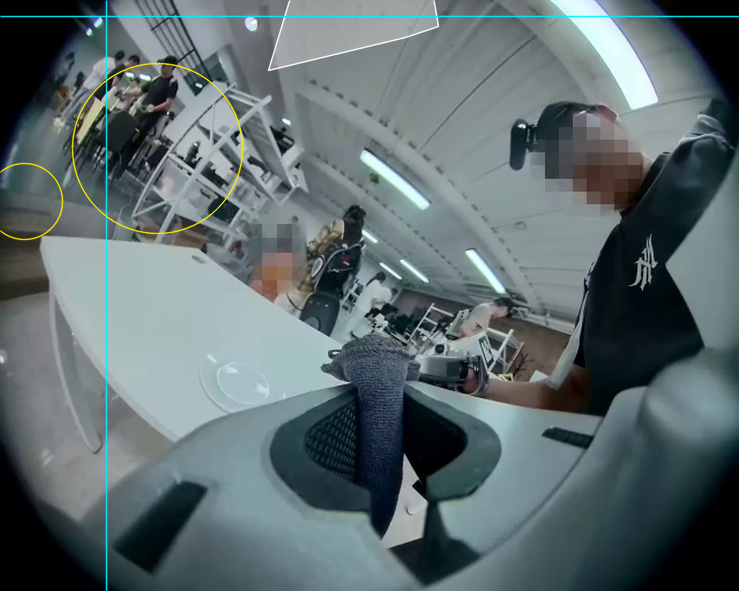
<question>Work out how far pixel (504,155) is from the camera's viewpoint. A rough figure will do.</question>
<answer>About 1.3 m from the camera.</answer>
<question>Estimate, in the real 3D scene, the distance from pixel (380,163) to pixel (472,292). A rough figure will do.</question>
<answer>Around 4.2 m, point to point.</answer>
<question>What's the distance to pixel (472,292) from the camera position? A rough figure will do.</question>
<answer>I'd say 4.7 m.</answer>
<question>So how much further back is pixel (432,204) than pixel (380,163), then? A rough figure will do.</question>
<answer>0.8 m farther.</answer>
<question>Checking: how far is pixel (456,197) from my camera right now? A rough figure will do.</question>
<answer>About 2.2 m.</answer>
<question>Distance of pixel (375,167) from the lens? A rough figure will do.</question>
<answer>Estimated at 2.3 m.</answer>
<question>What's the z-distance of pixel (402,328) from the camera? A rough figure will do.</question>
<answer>I'd say 5.5 m.</answer>
